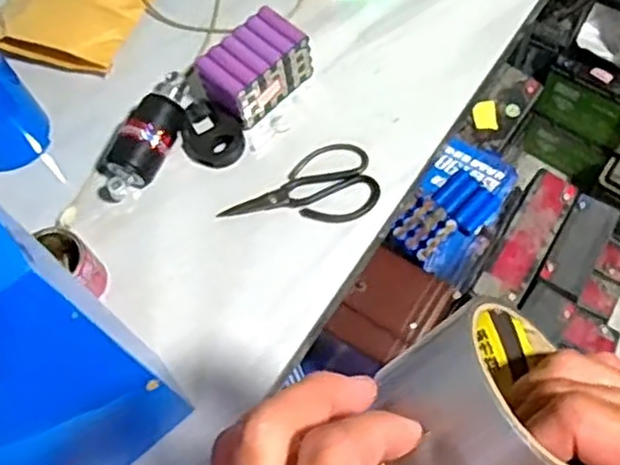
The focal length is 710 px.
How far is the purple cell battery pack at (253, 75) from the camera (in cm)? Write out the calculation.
Edges: (213, 103), (299, 29)
Physical span ≈ 12.5 cm
Span in pixels = √((299 - 213)² + (103 - 29)²) = 113 px
Distance from the camera = focal length × physical span / span in pixels = 710 × 12.5 / 113 = 78.5 cm
